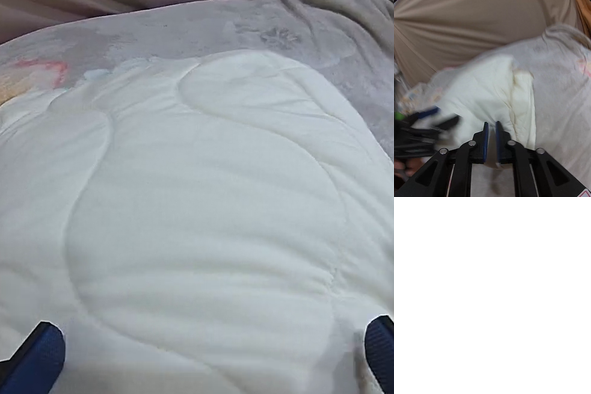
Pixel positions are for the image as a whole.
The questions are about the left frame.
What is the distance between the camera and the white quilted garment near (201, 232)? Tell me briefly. About 133mm from the camera.
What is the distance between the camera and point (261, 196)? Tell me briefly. About 142mm from the camera.
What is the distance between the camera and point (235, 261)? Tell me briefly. About 127mm from the camera.
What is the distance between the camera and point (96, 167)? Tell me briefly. About 160mm from the camera.
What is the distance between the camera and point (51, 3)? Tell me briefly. About 475mm from the camera.
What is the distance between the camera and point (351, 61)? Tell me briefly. About 459mm from the camera.
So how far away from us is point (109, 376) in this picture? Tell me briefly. It's about 108mm away.
